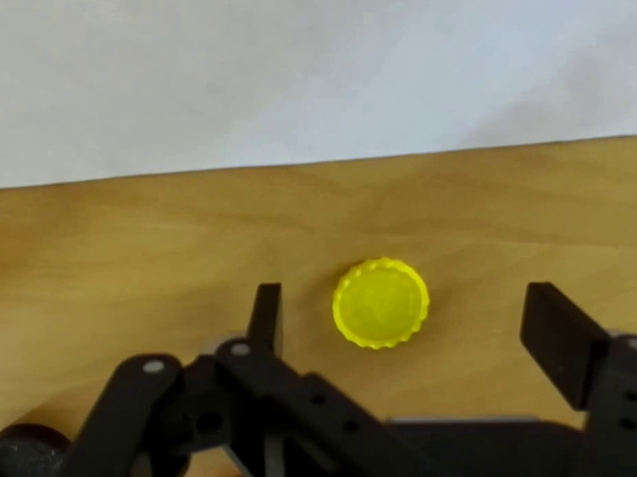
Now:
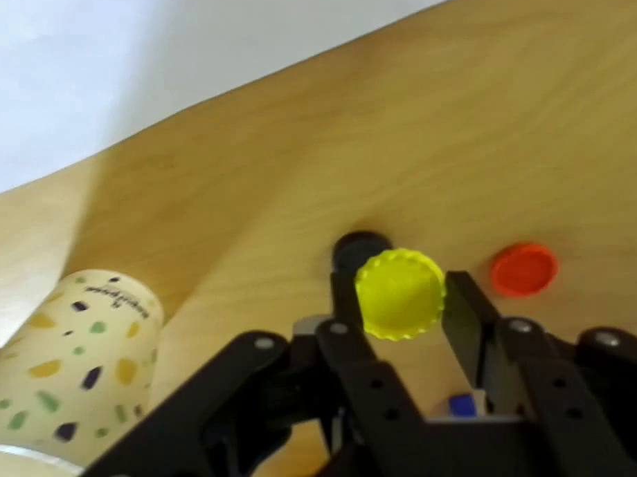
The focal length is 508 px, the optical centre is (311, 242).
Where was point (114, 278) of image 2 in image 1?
out of view
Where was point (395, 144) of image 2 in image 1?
[94, 323]
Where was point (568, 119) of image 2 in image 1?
[306, 342]
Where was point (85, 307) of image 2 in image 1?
out of view
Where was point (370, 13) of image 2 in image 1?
[74, 160]
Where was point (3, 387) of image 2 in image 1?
out of view
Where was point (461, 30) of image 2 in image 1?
[187, 212]
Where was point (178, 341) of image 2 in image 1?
out of view
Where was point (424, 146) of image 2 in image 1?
[131, 334]
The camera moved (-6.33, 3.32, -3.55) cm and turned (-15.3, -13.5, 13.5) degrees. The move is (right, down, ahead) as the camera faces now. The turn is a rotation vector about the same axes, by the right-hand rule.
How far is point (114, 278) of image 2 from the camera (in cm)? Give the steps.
In image 1: out of view, so can't triangulate
Estimated depth ≈ 26.5 cm
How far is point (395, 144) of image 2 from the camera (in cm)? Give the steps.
In image 1: (94, 323)
Lens distortion: small
With the camera's turn undone = (94, 323) rotated by (15.3, 13.5, -13.5) degrees = (234, 217)
Disparity in x = 234 - 395 = -161 px
Pixels from centre = 234 - 311 = -77 px
Depth = (focal length × move right - pixels from centre × move ahead) / disparity = (508 × (-6.33) - (-77) × (-3.55)) / (-161) = (-3215.64 - 273.35) / (-161) = -3488.99 / (-161) = 21.7 cm
